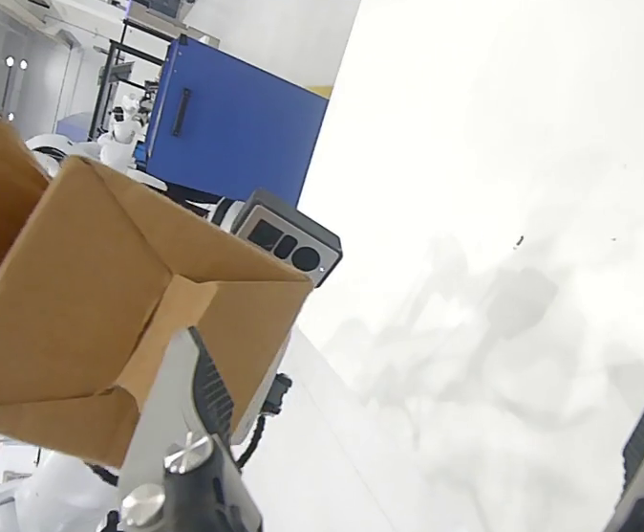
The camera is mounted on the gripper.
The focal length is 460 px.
Q: Farther one, the point at (152, 205) or the point at (537, 301)?
A: the point at (537, 301)
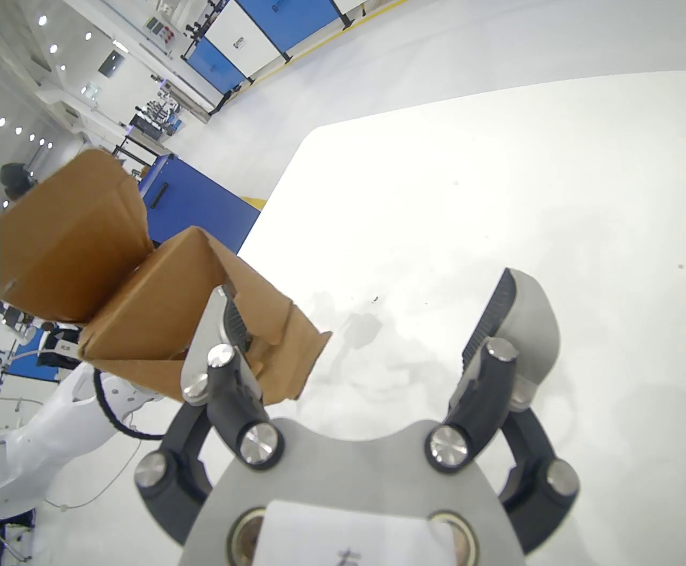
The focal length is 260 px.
Q: Farther one, the point at (282, 110) or the point at (547, 350)?
A: the point at (282, 110)
